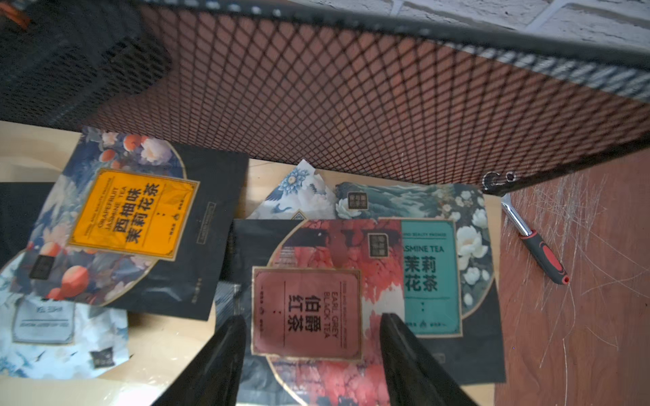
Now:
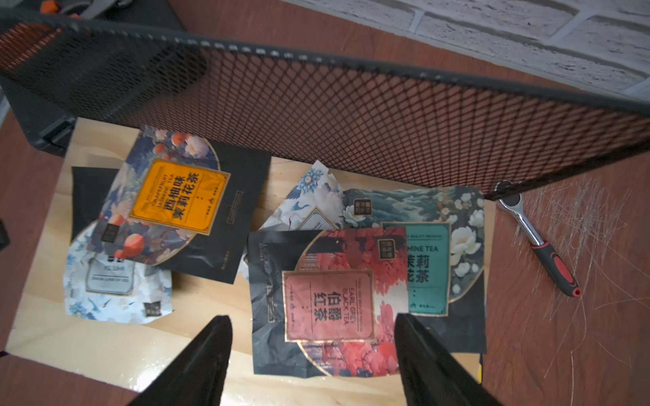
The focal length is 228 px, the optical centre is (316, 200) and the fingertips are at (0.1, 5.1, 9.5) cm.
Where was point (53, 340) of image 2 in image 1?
out of view
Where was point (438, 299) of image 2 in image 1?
[450, 314]
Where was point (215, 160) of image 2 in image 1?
[179, 167]
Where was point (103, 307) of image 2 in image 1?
[36, 361]
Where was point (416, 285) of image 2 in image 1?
[423, 296]
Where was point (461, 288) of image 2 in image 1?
[473, 299]
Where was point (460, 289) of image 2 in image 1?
[472, 301]
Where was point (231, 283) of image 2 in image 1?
[204, 319]
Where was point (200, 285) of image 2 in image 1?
[166, 320]
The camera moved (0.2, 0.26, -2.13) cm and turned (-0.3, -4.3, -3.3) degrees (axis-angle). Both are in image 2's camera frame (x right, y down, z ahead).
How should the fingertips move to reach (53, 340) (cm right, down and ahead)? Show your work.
Match in image 1: out of view, so can't triangulate
Estimated depth ≈ 15.0 cm
Right of the camera ≈ -17.4 cm
Down from the camera ≈ 8.6 cm
From the fingertips = (right, down, depth) - fingertips = (-17.4, 8.6, 15.0) - (0.1, 5.1, 9.5) = (-17.5, 3.5, 5.5) cm
If I closed now, would that point be between the fingertips? no
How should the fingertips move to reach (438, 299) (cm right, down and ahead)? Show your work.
Match in image 1: (450, 314)
Lens distortion: small
With the camera's turn undone = (450, 314) rotated by (0.3, 4.3, 3.3) degrees = (466, 326)
Shift in x = 466 - 438 = 28 px
Pixels from centre = 466 - 316 = 150 px
Depth = (focal length × move right - pixels from centre × move ahead) / shift = (228 × 0.2 - 150 × (-2.13)) / 28 = (45.6 - (-319.5)) / 28 = 365.1 / 28 = 13.0 cm
Right of the camera ≈ 7.0 cm
Down from the camera ≈ 5.3 cm
From the fingertips = (right, down, depth) - fingertips = (7.0, 5.3, 13.0) - (0.1, 5.1, 9.5) = (6.9, 0.2, 3.5) cm
If I closed now, would that point be between the fingertips? no
